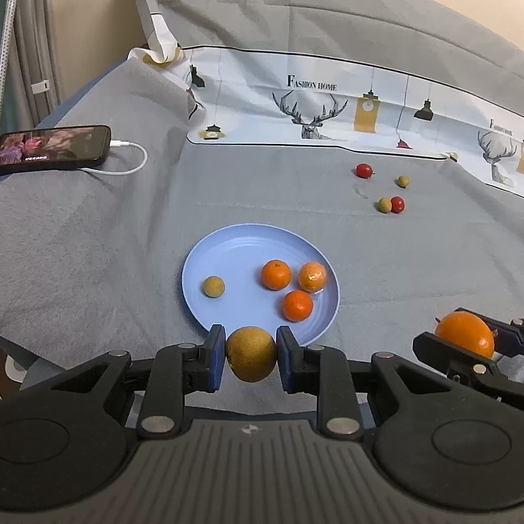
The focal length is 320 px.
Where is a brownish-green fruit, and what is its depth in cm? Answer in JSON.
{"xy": [252, 353], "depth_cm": 12.4}
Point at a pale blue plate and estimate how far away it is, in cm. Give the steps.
Position in the image: (219, 248)
Edges: (181, 272), (340, 290)
Size in pixels = √((340 − 181)² + (290 − 272)²) = 160 px
Physical size ≈ 20.1 cm
Depth = focal length × physical size / size in pixels = 320 × 20.1 / 160 = 40.2 cm
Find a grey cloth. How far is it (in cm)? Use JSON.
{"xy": [92, 227], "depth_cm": 28.2}
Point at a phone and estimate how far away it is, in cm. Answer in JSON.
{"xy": [45, 149], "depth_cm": 28.0}
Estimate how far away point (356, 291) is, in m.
0.427
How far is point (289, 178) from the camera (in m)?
0.581
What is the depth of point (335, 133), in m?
0.716
